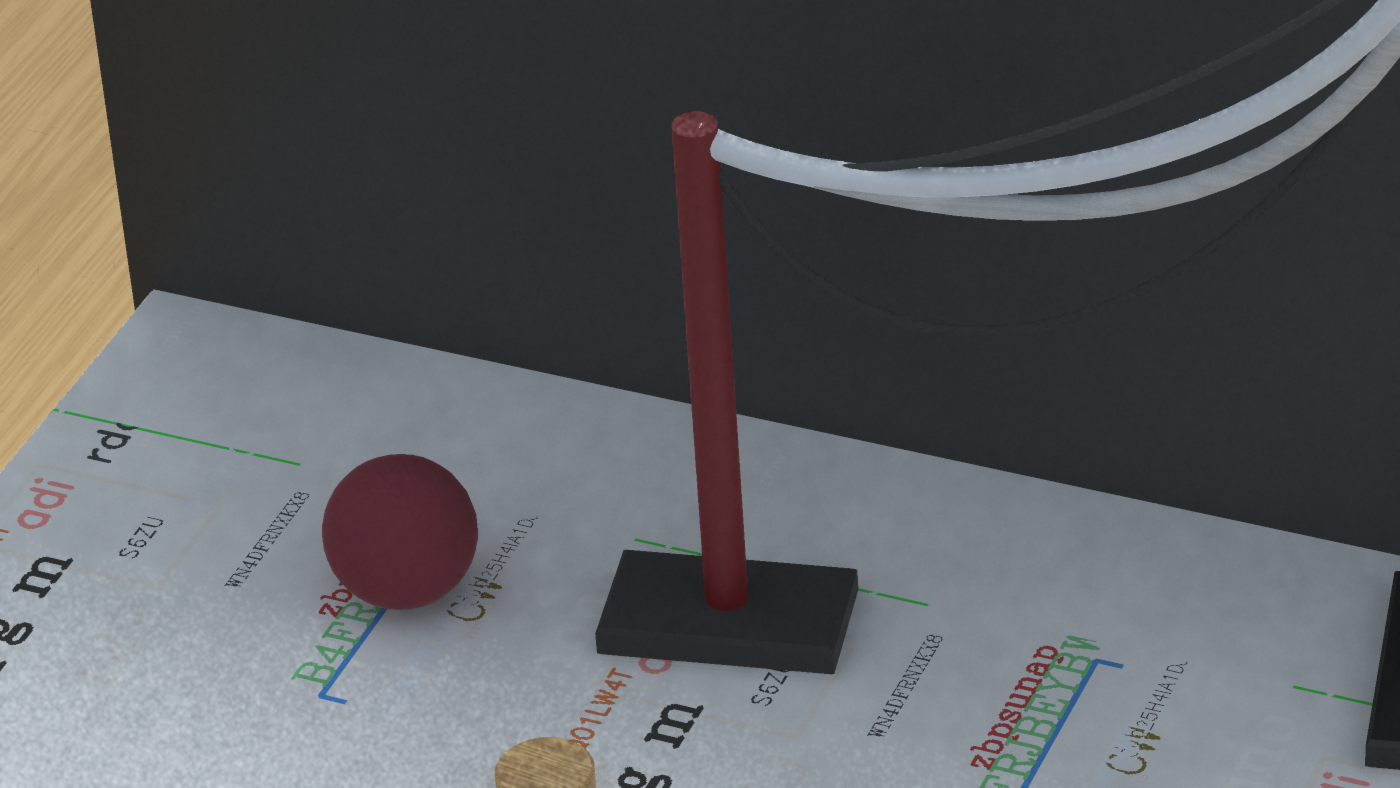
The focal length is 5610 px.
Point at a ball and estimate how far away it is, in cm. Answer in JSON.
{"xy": [399, 531], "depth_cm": 236.5}
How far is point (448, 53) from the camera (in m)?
2.451
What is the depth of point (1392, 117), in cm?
226.8
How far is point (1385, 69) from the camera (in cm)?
214.8
